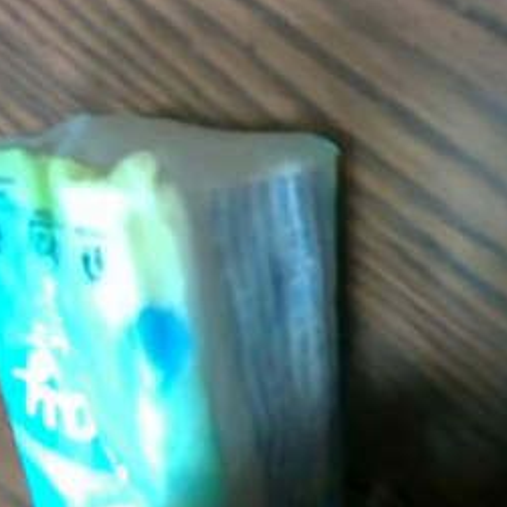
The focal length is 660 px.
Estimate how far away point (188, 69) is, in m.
0.086
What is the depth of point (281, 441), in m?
0.075
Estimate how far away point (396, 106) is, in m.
0.071
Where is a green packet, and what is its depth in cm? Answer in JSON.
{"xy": [148, 225], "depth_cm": 6.0}
